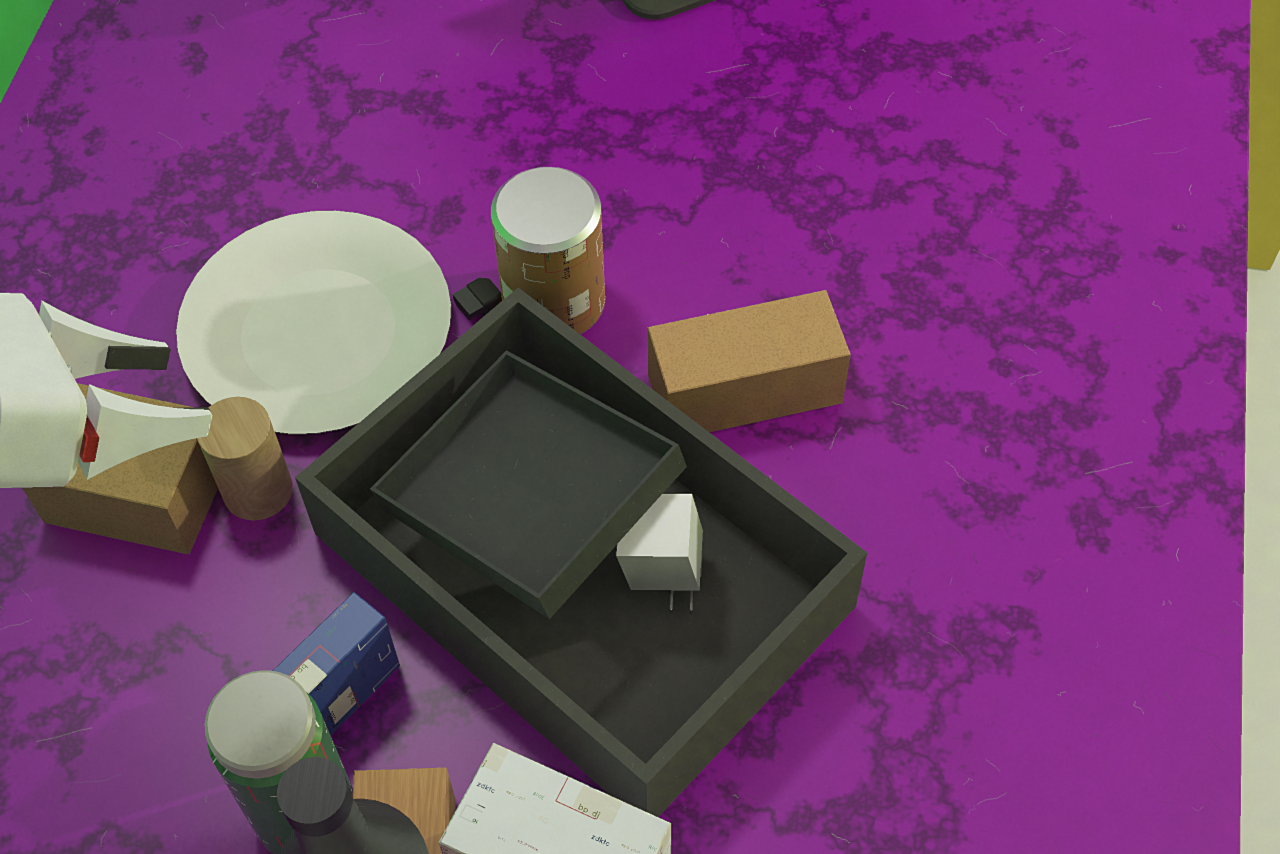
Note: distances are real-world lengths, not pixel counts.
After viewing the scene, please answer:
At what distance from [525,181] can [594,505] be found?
0.241 metres

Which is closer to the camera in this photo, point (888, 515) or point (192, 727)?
point (192, 727)

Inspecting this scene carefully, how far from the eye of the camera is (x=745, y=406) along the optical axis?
1183 millimetres

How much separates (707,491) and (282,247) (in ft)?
1.219

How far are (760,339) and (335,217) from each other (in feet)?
1.109

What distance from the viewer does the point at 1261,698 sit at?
2.065m

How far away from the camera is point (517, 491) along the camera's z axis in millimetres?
1102

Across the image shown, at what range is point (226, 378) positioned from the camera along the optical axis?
121.4 centimetres

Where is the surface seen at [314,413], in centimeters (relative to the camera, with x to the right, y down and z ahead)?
(-22.3, -0.9, 119.7)

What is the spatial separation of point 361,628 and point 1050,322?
0.539 meters

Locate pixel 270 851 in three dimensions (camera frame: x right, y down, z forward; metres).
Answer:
(-0.220, 0.253, 1.039)

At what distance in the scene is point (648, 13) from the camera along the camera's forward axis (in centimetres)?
140.1

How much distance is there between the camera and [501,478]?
1112mm

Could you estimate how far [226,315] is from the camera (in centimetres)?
124.7

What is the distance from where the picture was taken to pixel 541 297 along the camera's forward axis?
47.00 inches

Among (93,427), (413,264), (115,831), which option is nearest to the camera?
(93,427)

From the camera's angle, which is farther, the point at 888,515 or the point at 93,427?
the point at 888,515
